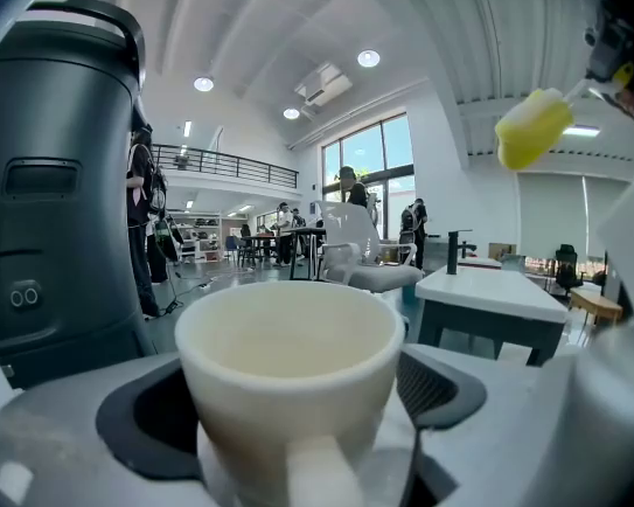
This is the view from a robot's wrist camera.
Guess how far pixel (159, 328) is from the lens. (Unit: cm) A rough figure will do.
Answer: Looks like 93 centimeters.
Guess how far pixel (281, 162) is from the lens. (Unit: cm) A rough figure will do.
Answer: Depth: 586 centimeters.
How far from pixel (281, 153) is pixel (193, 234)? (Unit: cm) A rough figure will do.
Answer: Looks like 406 centimeters.
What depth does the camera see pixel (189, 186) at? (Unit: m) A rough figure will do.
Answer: I'd estimate 4.01 meters.
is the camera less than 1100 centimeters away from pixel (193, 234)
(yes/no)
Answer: Yes
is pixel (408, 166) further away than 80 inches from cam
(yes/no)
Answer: Yes
